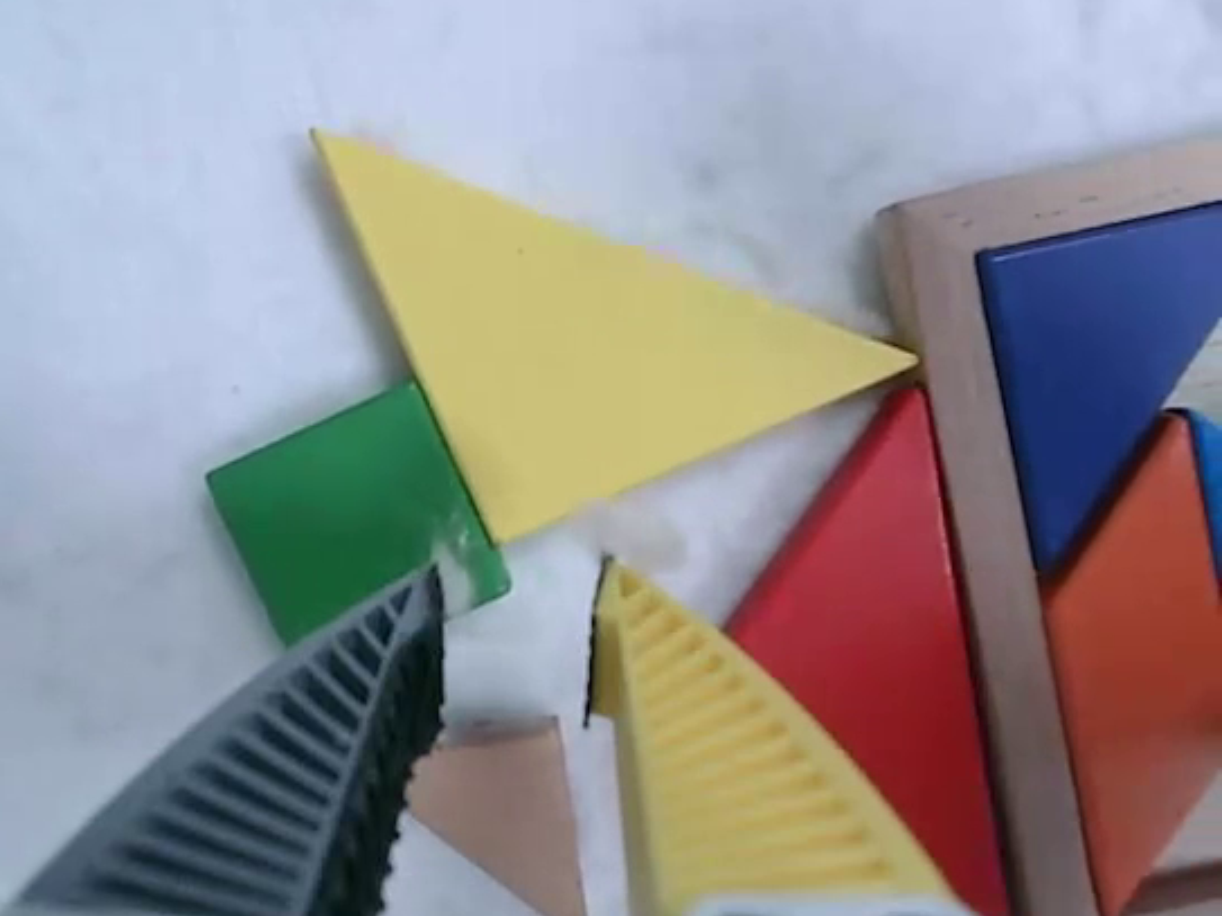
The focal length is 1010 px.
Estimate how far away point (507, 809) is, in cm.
16.3
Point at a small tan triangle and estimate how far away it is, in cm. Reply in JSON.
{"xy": [502, 809], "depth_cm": 16.3}
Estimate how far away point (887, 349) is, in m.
0.156
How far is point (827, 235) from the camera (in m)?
0.160
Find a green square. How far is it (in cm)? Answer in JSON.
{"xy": [334, 505], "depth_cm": 15.6}
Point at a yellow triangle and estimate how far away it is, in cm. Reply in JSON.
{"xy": [570, 358], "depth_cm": 15.6}
